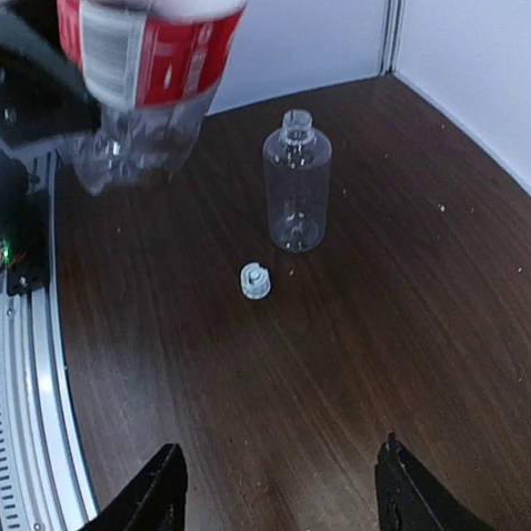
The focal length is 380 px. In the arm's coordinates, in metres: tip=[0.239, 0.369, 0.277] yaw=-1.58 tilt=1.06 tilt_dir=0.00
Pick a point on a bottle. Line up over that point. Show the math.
Bottle: pixel (298, 150)
Spot straight below the gripper: (288, 494)
Offset right in the image: about 0.018 m
Offset up in the image: about 0.279 m
Image right, in the arm's axes = (cos(yaw), sin(yaw)) = (cos(-1.58), sin(-1.58)) = (-0.009, -1.000)
Image up, in the arm's axes = (-sin(yaw), cos(yaw)) = (1.000, -0.009)
Move = offset right * image right + offset up * image up = 0.018 * (-0.009, -1.000) + 0.279 * (1.000, -0.009) = (0.279, -0.021) m
New position = tip + move = (0.239, 0.369) + (0.279, -0.021) = (0.518, 0.348) m
Distance to move = sqrt(0.279^2 + (-0.021)^2) = 0.280 m
Lined up already (within 0.02 m)? 0.280 >= 0.02, so no
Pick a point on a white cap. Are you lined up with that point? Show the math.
White cap: pixel (256, 286)
Spot straight below the gripper: (288, 494)
Offset right in the image: about -0.030 m
Offset up in the image: about 0.216 m
Image right, in the arm's axes = (cos(yaw), sin(yaw)) = (cos(-1.58), sin(-1.58)) = (-0.009, -1.000)
Image up, in the arm's axes = (-sin(yaw), cos(yaw)) = (1.000, -0.009)
Move = offset right * image right + offset up * image up = -0.030 * (-0.009, -1.000) + 0.216 * (1.000, -0.009) = (0.216, 0.028) m
New position = tip + move = (0.239, 0.369) + (0.216, 0.028) = (0.455, 0.397) m
Distance to move = sqrt(0.216^2 + 0.028^2) = 0.218 m
Lined up (within 0.02 m)? 0.218 >= 0.02, so no
